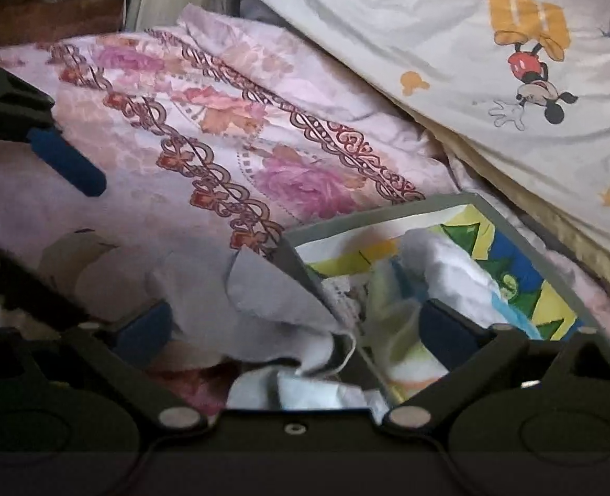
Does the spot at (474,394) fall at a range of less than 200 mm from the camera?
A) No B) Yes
B)
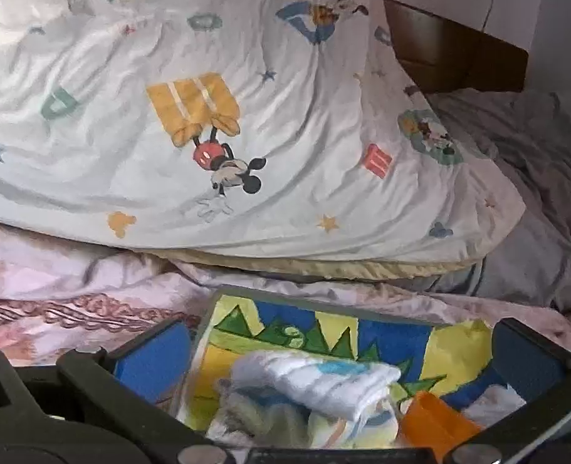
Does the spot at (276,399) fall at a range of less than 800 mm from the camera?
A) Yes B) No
A)
